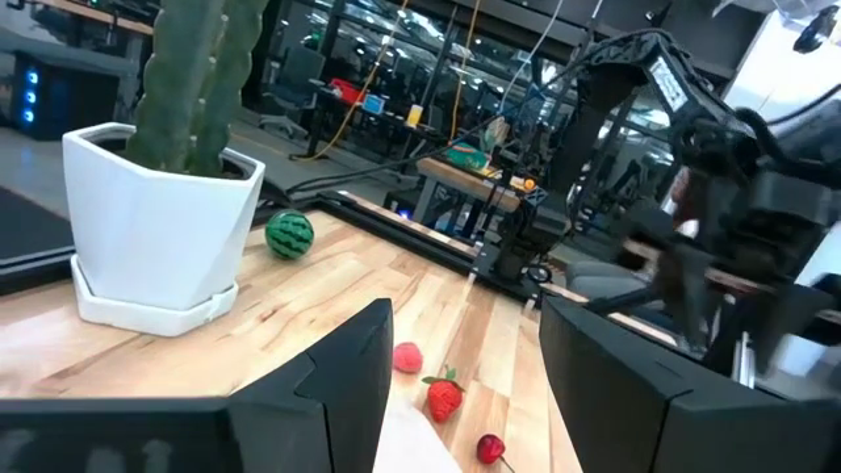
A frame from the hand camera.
Prompt: How far must the end effector move forward until its tips are level with the strawberry at (444, 398), in millimeters?
Response: 210

Prompt: In the robot's wrist image, does the tool tip move up or down to aim at the red fruit at (408, 359)?
Response: down

Prompt: How far laterally do the gripper fingers have to travel to be aligned with the red fruit at (408, 359), in millimeters?
Response: left by 28

Prompt: What's the tool-frame vertical offset between the gripper's line and the strawberry at (444, 398), in millimeters?
Response: down by 206

Prompt: By how much should the gripper move forward to bring its tips level with the red fruit at (408, 359), in millimeters?
Response: 263

